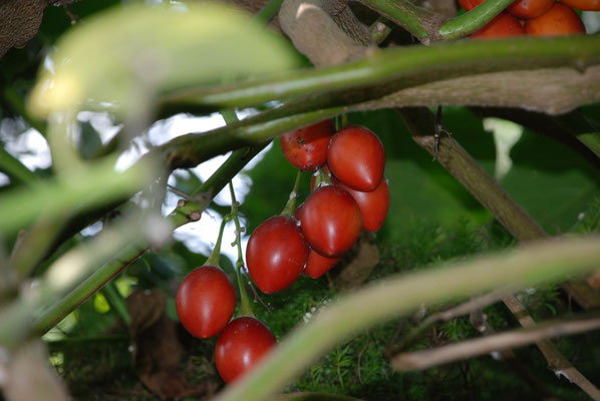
To fit around the ripe red fruit at pixel (276, 254), the fingers should spread 4.5 cm.
The physical length of the berry cluster at pixel (292, 241) comes to roughly 20.8 cm.
The ripe red fruit at pixel (276, 254) lies at roughly 72.0 cm from the camera.
The actual length of the fruit stalk at pixel (240, 257) is close to 10.8 cm.
